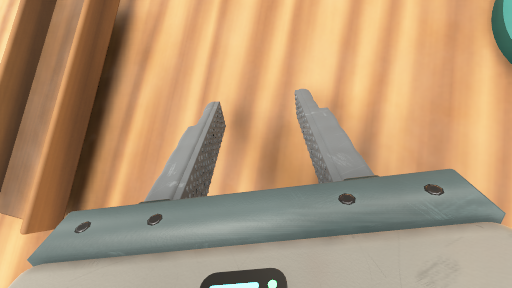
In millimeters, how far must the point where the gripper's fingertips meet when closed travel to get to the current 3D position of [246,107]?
37

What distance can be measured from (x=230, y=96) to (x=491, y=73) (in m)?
0.222

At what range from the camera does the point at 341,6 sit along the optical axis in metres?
0.236

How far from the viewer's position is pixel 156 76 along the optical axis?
26.9cm

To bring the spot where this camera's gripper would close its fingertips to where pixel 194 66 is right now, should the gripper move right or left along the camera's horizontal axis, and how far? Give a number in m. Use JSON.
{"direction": "left", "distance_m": 0.068}

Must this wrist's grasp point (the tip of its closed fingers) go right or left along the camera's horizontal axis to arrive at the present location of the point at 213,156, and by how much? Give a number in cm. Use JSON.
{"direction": "left", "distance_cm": 3.0}

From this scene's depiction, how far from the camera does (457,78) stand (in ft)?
0.670

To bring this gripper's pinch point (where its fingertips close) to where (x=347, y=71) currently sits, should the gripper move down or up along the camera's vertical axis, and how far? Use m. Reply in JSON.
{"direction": "up", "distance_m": 0.037}

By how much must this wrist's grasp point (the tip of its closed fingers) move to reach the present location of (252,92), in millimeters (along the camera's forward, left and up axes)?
(36, 6, 21)

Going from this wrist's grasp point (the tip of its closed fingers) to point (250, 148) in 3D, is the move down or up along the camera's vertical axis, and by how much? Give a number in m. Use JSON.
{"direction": "down", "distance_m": 0.034}

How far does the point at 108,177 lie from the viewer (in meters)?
0.262

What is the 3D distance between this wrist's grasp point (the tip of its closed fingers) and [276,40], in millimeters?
86

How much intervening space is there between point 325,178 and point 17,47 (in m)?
0.335

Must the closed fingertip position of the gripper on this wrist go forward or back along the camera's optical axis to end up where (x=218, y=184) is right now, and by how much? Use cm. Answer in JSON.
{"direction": "forward", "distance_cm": 2.8}

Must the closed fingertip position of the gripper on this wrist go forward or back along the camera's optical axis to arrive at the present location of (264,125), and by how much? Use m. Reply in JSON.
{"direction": "forward", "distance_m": 0.028}

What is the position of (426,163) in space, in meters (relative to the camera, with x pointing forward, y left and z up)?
(0.199, -0.138, -0.016)

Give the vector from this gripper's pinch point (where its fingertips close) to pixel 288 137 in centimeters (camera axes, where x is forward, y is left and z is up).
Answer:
(2.1, -2.8, -2.3)

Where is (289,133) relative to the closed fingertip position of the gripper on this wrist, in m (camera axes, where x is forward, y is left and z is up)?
(0.021, -0.029, -0.020)

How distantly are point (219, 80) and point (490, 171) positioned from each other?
24.3 cm

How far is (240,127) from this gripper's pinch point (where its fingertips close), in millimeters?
39
